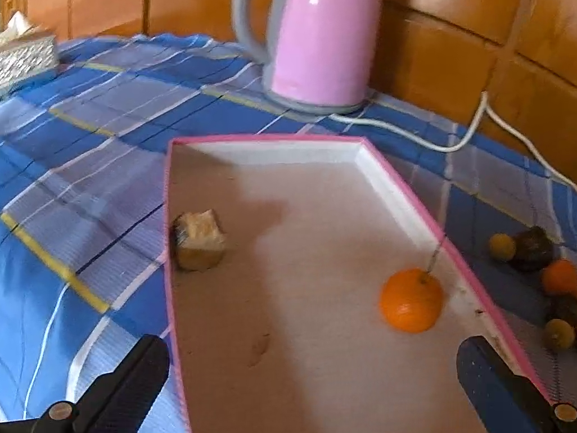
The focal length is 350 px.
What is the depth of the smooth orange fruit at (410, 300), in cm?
20.8
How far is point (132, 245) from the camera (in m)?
0.22
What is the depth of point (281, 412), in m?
0.16
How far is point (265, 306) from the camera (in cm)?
20.6
